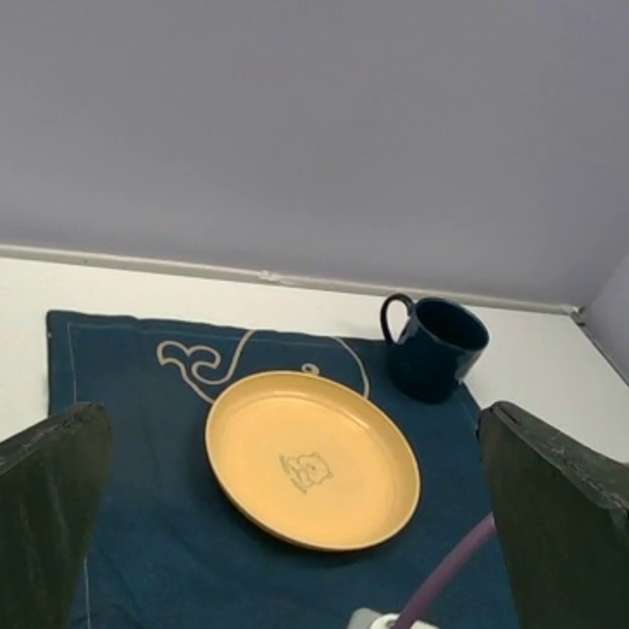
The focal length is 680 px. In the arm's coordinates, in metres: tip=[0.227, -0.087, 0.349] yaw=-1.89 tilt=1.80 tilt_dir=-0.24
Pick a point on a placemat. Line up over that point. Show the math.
Placemat: pixel (195, 600)
Spot straight below the gripper: below the image
Offset right in the image ≈ 0.032 m
Offset up in the image ≈ 0.161 m
Image right, in the arm's axes = (cos(yaw), sin(yaw)) = (cos(-1.89), sin(-1.89)) = (-0.314, -0.949)
Image up, in the arm's axes = (-sin(yaw), cos(yaw)) = (0.949, -0.314)
Move = offset right × image right + offset up × image up = 0.032 × (-0.314, -0.949) + 0.161 × (0.949, -0.314) = (0.143, -0.081) m
Target = tip + move = (0.227, -0.087) + (0.143, -0.081) = (0.370, -0.168) m
Length of the move = √(0.143² + (-0.081)²) = 0.164 m
Lined up already (within 0.02 m)? 0.164 ≥ 0.02, so no
